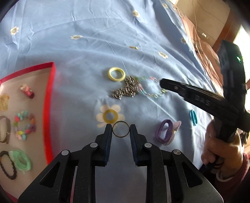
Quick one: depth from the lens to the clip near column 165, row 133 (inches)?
6.0 inches or so.

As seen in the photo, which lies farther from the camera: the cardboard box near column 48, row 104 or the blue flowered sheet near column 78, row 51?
The blue flowered sheet lies farther out.

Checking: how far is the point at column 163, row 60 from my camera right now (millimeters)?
About 263 millimeters.

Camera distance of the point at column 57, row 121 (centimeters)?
13.0 centimeters, roughly.

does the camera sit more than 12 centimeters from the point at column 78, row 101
Yes

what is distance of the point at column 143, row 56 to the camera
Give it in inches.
Roughly 10.1 inches.

